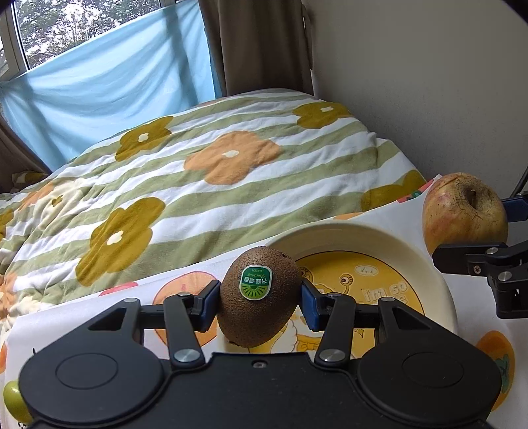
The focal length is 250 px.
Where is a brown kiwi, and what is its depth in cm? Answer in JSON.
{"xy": [248, 322], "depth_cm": 12.5}
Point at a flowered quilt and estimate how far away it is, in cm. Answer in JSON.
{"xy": [180, 189], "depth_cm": 63.4}
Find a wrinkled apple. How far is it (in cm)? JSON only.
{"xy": [462, 210], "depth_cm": 11.1}
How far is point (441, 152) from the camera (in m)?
0.629
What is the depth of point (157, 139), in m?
0.865
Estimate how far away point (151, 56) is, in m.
0.989
